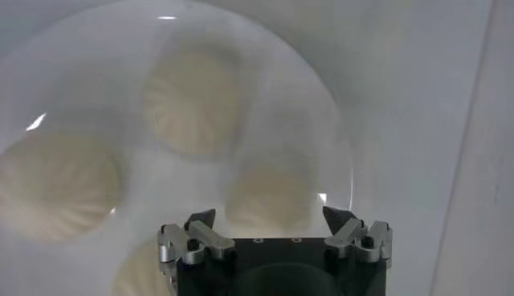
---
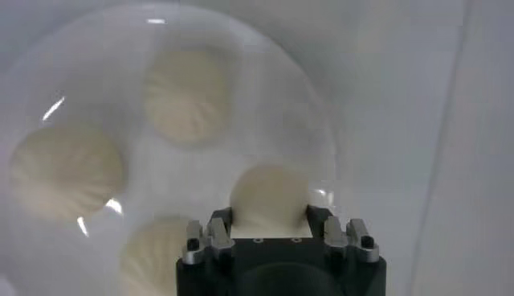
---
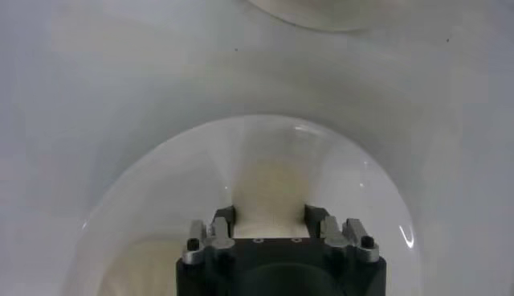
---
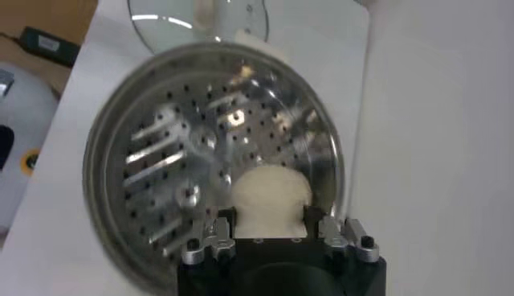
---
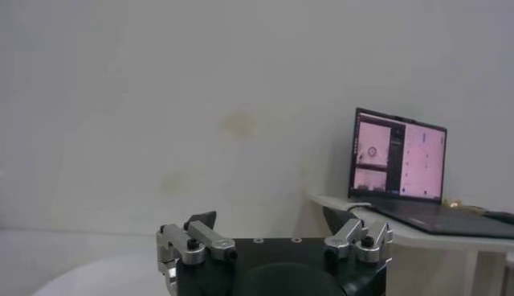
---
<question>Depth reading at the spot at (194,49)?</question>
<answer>It's 27.9 inches away.</answer>
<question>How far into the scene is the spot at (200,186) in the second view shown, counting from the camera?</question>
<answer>Maybe 10.6 inches.</answer>
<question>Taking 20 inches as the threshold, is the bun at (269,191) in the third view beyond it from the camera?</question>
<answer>nope</answer>
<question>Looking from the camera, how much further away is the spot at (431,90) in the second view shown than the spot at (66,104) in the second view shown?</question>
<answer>4.1 inches farther.</answer>
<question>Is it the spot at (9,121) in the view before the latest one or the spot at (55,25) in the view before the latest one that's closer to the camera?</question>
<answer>The spot at (9,121) in the view before the latest one is nearer the lens.</answer>
